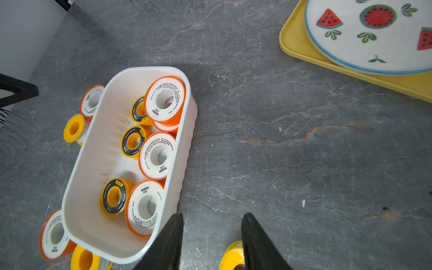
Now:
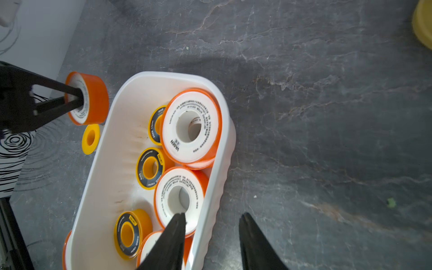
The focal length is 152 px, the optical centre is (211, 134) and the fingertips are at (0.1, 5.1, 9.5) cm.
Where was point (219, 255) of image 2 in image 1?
[190, 191]
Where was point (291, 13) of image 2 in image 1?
[225, 37]
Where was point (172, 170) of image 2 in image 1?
[153, 136]
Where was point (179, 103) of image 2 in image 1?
[157, 86]
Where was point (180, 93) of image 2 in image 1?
[158, 80]
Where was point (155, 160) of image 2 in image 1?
[137, 135]
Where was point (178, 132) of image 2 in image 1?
[157, 104]
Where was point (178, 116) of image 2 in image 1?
[157, 94]
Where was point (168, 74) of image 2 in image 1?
[149, 67]
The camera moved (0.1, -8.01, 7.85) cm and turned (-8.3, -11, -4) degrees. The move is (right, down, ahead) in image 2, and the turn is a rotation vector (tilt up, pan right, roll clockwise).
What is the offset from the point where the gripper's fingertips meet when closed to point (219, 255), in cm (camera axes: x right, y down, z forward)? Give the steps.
In image 1: (190, 191)
Lens distortion: small
With the camera's turn undone = (190, 191) rotated by (8.3, 11, 4) degrees = (217, 166)
Disparity in y = 166 − 255 = -89 px
Pixels from centre = 166 − 134 = 32 px
Depth = (focal length × move down − pixels from centre × move ahead) / disparity = (152 × (-8.01) − 32 × 7.85) / (-89) = (-1217.52 − 251.2) / (-89) = -1468.72 / (-89) = 16.5 cm
Right of the camera ≈ 0.9 cm
Down from the camera ≈ 12.4 cm
From the fingertips = (right, down, depth) − fingertips = (0.9, 12.4, 16.5) − (0.1, 5.1, 9.5) = (0.8, 7.3, 7.0) cm
Would closing now pinch that exact spot? no
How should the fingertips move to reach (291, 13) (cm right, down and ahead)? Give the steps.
In image 1: (225, 37)
Lens distortion: small
With the camera's turn undone = (225, 37) rotated by (8.3, 11, 4) degrees = (268, 0)
Disparity in x = 268 − 291 = -23 px
Pixels from centre = 268 − 211 = 57 px
Depth = (focal length × move right − pixels from centre × move ahead) / disparity = (152 × 0.1 − 57 × 7.85) / (-23) = (15.2 − 447.45) / (-23) = -432.25 / (-23) = 18.8 cm
Right of the camera ≈ 10.0 cm
Down from the camera ≈ -14.0 cm
From the fingertips = (right, down, depth) − fingertips = (10.0, -14.0, 18.8) − (0.1, 5.1, 9.5) = (9.9, -19.1, 9.3) cm
Would closing now pinch that exact spot? no
